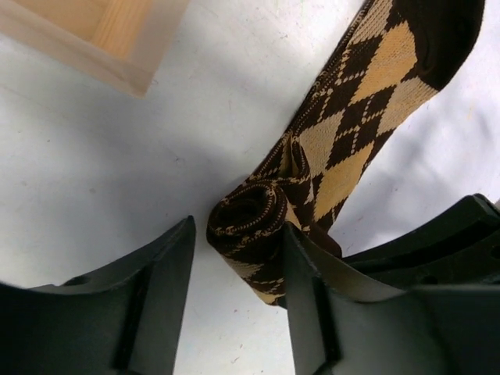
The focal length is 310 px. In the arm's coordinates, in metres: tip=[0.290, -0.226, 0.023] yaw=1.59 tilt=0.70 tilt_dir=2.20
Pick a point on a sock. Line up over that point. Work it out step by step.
Sock: at (401, 48)
Where the gripper would land: (236, 225)
Error right in the picture ≈ 0.115 m
Error up in the picture ≈ 0.075 m
Picture right, in the arm's axes = (cos(yaw), sin(yaw)) = (cos(1.59), sin(1.59)) = (-0.019, 1.000)
Picture up, in the arm's axes = (-sin(yaw), cos(yaw)) = (-1.000, -0.019)
Move = error right × picture right + error up × picture up = 0.115 × (-0.019, 1.000) + 0.075 × (-1.000, -0.019) = (-0.077, 0.114) m
Goal = tip + move = (0.290, -0.226) + (-0.077, 0.114) = (0.213, -0.112) m
Length of the move = √((-0.077)² + 0.114²) = 0.138 m
Lined up already (within 0.02 m)? 0.138 ≥ 0.02, so no
